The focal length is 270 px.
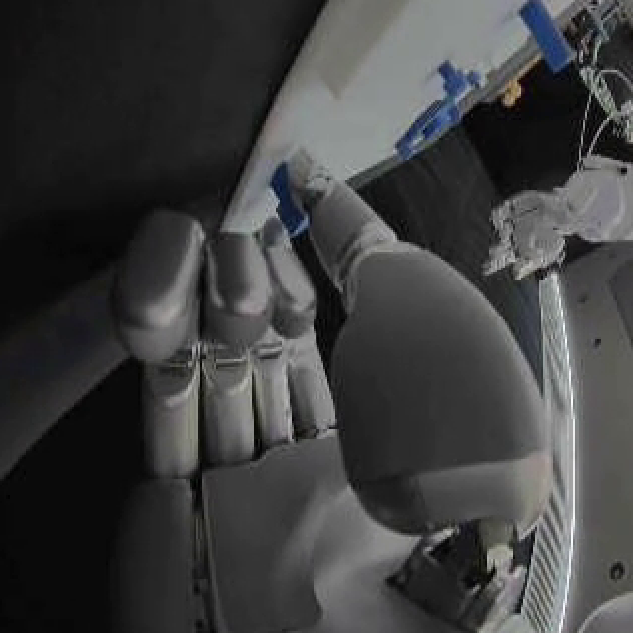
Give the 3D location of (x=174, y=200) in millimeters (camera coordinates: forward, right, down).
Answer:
(85, -51, -32)

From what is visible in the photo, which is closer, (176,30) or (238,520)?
(176,30)

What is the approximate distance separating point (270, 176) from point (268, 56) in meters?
0.058

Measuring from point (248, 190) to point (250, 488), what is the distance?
0.093m

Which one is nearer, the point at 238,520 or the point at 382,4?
the point at 382,4

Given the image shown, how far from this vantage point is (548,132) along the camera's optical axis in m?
1.797

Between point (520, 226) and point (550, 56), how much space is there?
0.303 meters

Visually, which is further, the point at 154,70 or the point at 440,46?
the point at 440,46

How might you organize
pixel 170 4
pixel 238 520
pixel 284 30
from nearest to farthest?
pixel 170 4 → pixel 284 30 → pixel 238 520

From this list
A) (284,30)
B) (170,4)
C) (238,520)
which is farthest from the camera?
(238,520)

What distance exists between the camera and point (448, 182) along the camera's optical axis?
1462mm

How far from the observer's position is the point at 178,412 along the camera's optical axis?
81mm

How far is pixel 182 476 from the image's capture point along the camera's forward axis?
82 mm

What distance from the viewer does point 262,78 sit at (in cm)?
6.2

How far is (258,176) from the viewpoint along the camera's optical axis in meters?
0.104

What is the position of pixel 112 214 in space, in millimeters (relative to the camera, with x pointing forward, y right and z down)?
(65, -61, -22)

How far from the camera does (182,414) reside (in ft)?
0.268

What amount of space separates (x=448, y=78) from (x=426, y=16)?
0.057m

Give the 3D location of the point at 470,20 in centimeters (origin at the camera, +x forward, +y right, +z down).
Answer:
(7.0, 6.2, -9.5)

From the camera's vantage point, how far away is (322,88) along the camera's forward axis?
74 mm

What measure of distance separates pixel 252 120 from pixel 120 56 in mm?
50

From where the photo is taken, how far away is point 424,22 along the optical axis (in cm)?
5.9

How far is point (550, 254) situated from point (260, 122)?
428 millimetres
